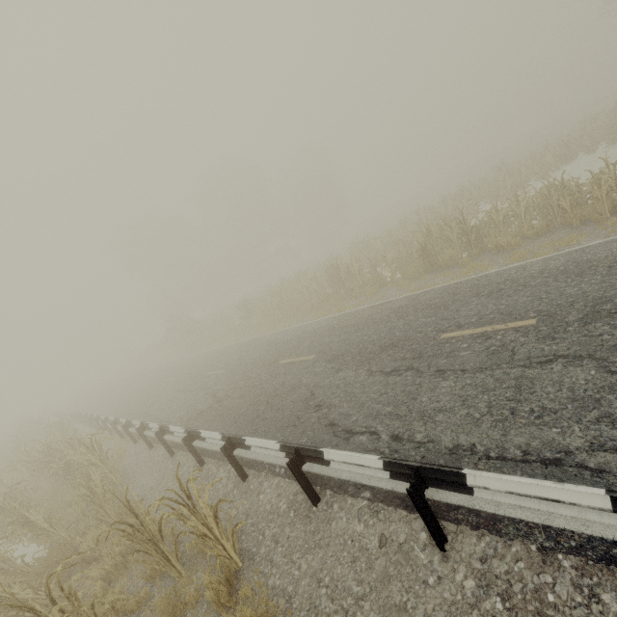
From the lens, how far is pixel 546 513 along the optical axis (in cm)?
301

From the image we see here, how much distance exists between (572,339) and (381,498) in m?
3.76

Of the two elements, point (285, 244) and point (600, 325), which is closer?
point (600, 325)

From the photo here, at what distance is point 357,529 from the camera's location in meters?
4.03

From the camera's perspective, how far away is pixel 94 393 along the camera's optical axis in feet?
109

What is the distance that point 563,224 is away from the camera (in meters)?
10.0

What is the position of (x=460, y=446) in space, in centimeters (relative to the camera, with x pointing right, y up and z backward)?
(203, -185, -413)

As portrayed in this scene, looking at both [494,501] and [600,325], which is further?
[600,325]

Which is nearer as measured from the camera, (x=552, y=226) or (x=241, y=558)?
(x=241, y=558)

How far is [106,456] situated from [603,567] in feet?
36.1

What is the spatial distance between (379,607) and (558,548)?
1.82 meters

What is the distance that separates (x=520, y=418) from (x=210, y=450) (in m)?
6.87

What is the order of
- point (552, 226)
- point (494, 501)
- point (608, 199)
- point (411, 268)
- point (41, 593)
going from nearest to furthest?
point (494, 501), point (41, 593), point (608, 199), point (552, 226), point (411, 268)

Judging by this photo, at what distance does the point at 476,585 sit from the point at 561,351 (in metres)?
3.44

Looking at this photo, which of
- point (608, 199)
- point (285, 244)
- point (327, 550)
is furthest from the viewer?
point (285, 244)

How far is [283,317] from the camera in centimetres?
1872

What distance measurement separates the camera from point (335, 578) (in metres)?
3.62

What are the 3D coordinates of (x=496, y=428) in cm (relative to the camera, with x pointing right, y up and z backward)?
(249, -159, -407)

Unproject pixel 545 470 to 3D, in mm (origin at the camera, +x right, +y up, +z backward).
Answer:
(2558, -1756, -3334)

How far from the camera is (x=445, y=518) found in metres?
3.54
